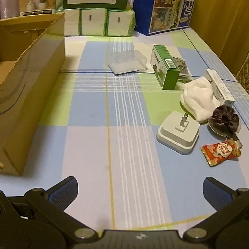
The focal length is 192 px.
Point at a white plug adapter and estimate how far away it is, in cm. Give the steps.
Position in the image: (178, 132)
Edges: (162, 122), (196, 140)
Apparent span = √((196 - 162)² + (140 - 122)²) = 38 px
Physical span ≈ 6.3 cm
Distance = focal length · physical span / apparent span = 192 · 6.3 / 38 = 31.8 cm
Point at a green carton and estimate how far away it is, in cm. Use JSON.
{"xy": [164, 67], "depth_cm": 39.6}
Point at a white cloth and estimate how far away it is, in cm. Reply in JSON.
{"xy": [199, 98], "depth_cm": 36.3}
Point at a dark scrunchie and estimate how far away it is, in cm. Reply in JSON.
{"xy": [224, 121], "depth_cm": 34.0}
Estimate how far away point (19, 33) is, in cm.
36.5
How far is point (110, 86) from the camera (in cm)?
40.6
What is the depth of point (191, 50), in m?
0.60
